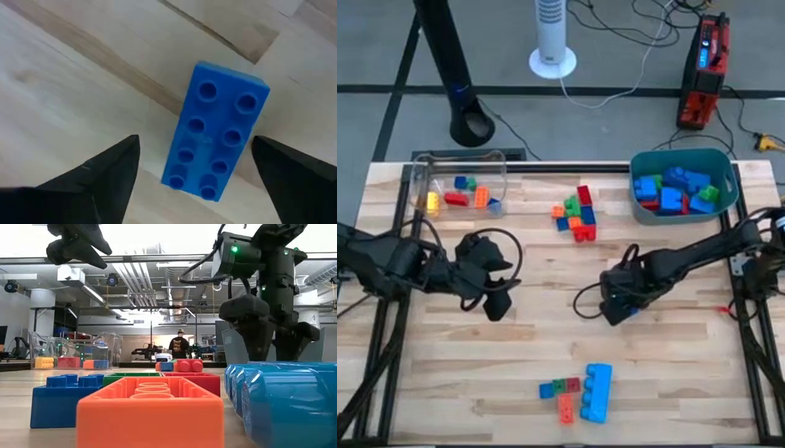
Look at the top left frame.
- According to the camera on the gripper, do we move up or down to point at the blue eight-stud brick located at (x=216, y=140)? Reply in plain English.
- Move up in the image.
